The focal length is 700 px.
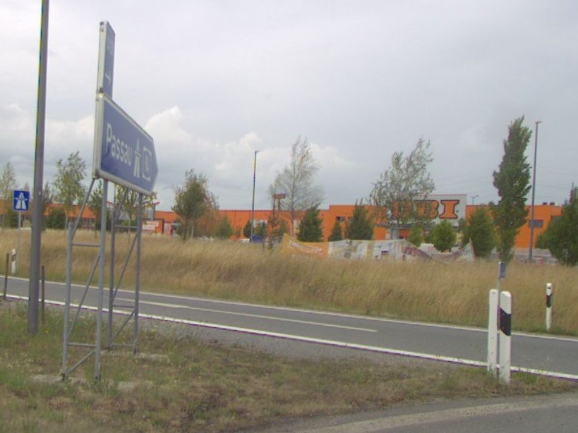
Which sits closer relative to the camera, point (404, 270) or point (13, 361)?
point (13, 361)

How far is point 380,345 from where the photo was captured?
10.7m

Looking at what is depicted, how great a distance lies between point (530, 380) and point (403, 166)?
3106 cm

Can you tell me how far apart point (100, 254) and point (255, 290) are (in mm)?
11818

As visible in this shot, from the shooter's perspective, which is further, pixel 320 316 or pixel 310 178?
pixel 310 178

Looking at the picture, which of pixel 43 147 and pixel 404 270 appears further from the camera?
pixel 404 270

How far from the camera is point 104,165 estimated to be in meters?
6.83

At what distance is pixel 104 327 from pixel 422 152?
30.4 meters

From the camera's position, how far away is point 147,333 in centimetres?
1035

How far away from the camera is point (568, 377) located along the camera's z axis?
8891mm

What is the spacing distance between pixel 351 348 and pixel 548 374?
2620 millimetres

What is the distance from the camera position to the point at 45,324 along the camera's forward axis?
10182 millimetres

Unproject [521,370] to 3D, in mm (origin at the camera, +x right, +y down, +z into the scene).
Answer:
(2774, 1827, 9173)

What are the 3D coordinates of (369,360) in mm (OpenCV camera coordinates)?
(1000, 1793, 9298)

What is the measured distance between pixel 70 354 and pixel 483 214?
151 ft

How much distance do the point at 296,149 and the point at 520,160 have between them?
61.5ft

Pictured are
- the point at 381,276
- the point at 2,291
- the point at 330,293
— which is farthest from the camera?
the point at 381,276

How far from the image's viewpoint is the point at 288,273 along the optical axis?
24.5 m

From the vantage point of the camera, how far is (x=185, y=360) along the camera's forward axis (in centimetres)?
836

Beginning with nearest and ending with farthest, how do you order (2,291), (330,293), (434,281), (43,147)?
(43,147) < (2,291) < (330,293) < (434,281)

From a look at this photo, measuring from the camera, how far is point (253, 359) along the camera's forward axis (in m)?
9.07

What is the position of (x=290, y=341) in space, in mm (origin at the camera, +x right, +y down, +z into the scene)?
(3, 1802, 10576)

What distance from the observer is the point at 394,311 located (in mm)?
17305
